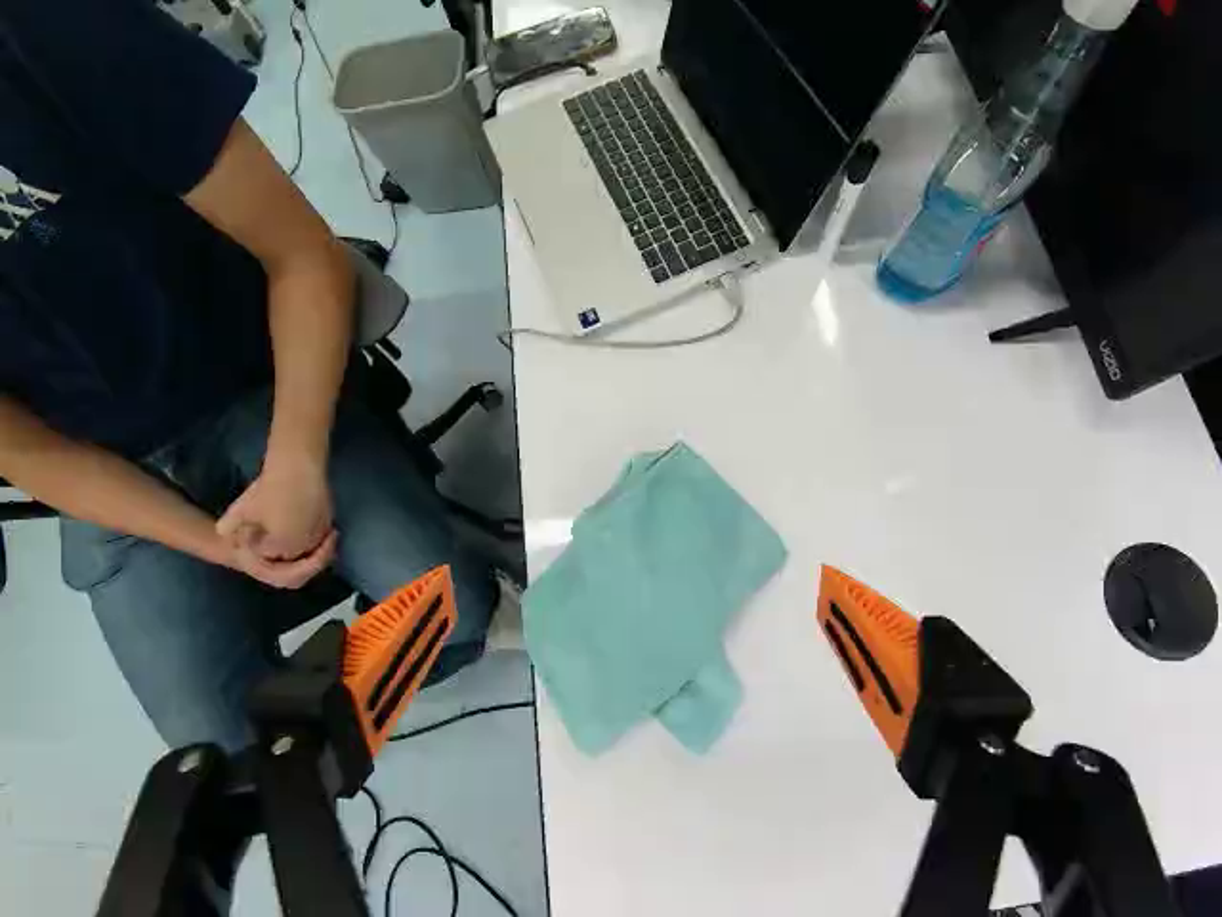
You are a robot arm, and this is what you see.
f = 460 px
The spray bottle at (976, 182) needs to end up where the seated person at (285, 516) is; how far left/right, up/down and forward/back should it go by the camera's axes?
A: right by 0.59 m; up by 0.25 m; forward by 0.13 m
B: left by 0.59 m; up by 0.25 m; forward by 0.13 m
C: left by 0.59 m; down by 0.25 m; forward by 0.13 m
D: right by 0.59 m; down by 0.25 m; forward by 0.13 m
C
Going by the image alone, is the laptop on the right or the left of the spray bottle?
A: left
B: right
A
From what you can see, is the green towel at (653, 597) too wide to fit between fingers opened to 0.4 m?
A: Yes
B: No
B
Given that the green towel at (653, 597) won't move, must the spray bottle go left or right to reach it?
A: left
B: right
A
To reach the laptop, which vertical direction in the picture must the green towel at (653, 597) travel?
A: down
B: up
B
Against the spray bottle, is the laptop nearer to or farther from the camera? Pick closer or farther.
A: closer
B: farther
B
